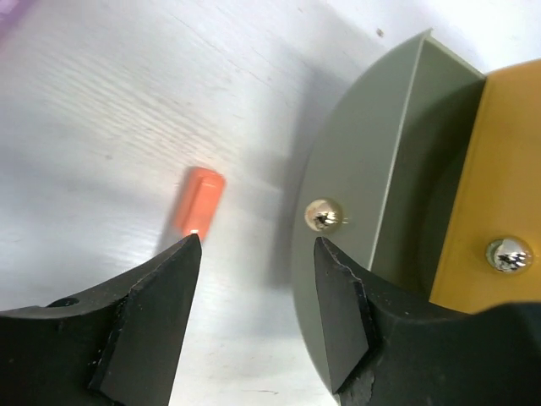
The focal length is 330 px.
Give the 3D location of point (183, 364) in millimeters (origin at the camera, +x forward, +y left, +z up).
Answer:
(241, 64, -114)

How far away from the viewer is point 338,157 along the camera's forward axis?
207 mm

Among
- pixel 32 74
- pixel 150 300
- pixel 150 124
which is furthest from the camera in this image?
pixel 150 124

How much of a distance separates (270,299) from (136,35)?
8.20 inches

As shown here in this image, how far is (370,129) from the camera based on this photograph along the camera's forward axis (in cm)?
18.8

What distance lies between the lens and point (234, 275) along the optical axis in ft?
0.820

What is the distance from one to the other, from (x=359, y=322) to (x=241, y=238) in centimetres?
17.3

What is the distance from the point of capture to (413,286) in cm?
24.2

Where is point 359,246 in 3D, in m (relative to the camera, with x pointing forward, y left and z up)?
(0.190, -0.051, -0.022)

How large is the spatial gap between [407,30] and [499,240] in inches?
8.25

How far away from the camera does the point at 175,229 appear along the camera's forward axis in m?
0.217

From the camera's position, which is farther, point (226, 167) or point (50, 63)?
point (226, 167)

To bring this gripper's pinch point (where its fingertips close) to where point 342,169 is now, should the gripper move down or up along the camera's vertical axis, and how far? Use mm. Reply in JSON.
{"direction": "up", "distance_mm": 40}

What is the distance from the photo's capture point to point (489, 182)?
20.3cm

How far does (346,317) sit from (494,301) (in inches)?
5.98

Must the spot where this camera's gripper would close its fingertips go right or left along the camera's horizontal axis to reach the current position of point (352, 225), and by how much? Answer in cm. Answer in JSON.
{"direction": "right", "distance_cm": 5.4}

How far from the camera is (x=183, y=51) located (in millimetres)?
198

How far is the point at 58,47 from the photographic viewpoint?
16.6 cm

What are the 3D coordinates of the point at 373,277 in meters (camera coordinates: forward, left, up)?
(0.098, -0.030, -0.021)

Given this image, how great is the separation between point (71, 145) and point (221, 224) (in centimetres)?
10.3

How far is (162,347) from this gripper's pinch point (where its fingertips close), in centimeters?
6.1

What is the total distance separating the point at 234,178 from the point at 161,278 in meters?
0.141

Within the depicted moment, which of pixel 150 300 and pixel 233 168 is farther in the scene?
pixel 233 168

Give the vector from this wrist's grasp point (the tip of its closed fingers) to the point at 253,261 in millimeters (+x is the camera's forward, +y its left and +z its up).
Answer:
(107, 7, -25)

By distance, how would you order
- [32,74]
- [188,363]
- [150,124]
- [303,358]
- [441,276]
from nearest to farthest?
[32,74] < [150,124] < [441,276] < [188,363] < [303,358]

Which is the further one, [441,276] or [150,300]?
[441,276]

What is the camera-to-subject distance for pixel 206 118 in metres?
0.214
